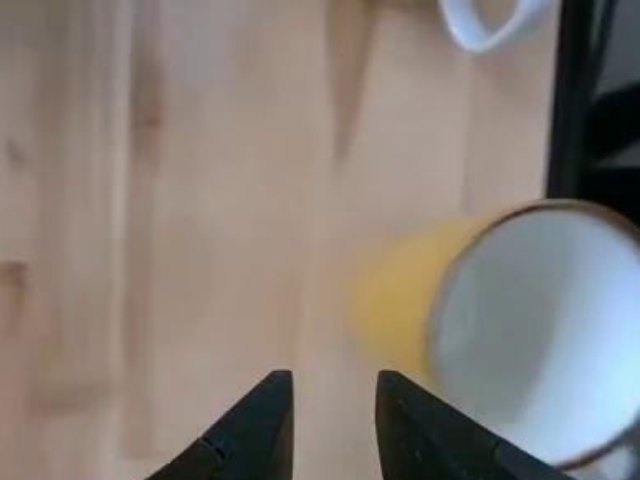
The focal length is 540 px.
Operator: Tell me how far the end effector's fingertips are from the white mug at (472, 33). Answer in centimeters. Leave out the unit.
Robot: 22.5
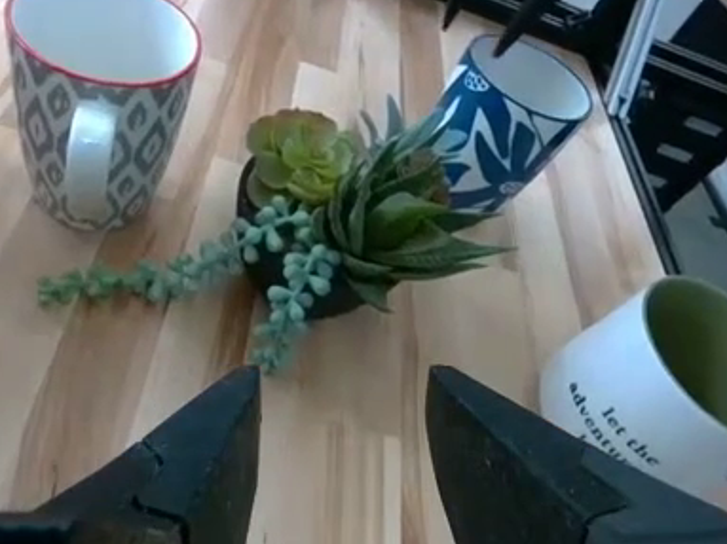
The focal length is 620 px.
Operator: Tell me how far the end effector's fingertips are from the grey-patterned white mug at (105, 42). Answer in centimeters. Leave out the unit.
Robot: 26.6
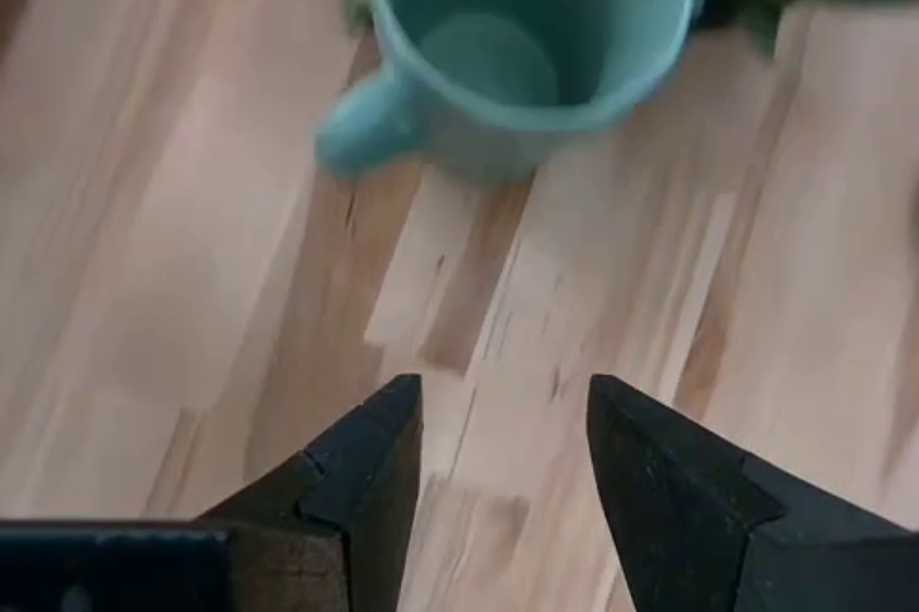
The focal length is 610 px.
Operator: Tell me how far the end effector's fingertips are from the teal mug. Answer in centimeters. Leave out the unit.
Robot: 19.2
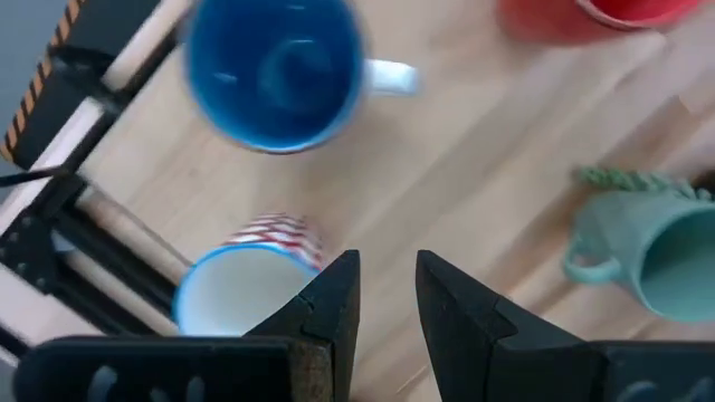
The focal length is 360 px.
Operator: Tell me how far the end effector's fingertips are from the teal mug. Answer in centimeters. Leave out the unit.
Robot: 22.9
